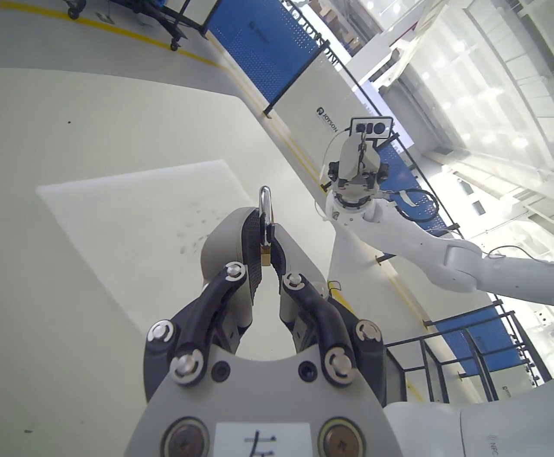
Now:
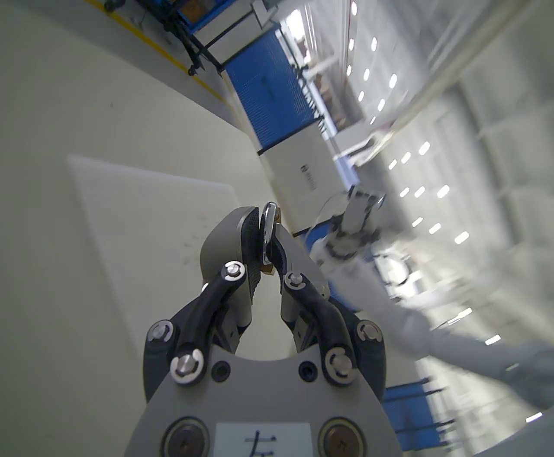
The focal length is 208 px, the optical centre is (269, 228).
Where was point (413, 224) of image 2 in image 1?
[463, 139]
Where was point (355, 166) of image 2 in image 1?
[381, 89]
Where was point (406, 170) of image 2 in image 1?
[445, 76]
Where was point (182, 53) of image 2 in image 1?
[159, 30]
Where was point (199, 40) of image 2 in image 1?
[171, 8]
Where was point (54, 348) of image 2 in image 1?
[70, 354]
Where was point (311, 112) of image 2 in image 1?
[315, 42]
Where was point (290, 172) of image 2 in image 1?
[306, 119]
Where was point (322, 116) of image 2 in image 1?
[326, 43]
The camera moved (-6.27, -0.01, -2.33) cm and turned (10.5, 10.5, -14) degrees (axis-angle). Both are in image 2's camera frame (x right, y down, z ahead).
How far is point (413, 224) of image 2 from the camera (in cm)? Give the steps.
Same point in image 1: (463, 139)
Lens distortion: too large to triangulate
Estimated depth: about 694.8 cm
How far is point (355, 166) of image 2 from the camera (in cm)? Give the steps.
Same point in image 1: (381, 89)
Lens distortion: too large to triangulate
Estimated depth: about 727.3 cm
